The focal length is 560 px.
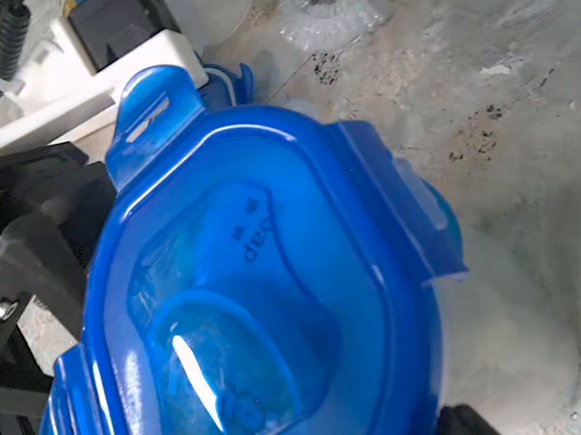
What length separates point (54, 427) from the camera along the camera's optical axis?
139 millimetres

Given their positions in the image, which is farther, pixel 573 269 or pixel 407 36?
pixel 407 36

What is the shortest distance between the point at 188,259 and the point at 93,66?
9.2cm

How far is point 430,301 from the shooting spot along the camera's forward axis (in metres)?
0.096

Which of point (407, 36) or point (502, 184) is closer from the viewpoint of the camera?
point (502, 184)

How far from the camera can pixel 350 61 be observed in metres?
0.296

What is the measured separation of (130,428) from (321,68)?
233 mm

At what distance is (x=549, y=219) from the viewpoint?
0.238 metres

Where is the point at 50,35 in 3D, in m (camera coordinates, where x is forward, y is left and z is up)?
(0.172, 0.081, 0.057)

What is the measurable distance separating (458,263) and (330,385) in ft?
0.092

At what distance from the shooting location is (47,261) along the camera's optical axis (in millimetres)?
173

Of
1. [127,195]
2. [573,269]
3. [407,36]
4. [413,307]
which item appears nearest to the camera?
[413,307]

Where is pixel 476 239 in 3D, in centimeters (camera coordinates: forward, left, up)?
(25.0, -7.3, -0.6)

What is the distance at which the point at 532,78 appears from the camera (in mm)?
248

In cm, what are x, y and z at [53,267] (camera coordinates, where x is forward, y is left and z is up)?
(17.5, 7.7, -1.5)

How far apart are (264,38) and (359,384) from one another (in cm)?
26.8

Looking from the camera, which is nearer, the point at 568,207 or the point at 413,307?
the point at 413,307

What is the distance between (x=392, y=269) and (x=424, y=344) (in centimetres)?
1.1

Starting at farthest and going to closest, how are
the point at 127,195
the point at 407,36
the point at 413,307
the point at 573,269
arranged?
the point at 407,36, the point at 573,269, the point at 127,195, the point at 413,307

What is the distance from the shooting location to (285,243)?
101 mm

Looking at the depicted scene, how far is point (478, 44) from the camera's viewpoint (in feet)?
0.858

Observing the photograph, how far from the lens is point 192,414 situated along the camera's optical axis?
101mm
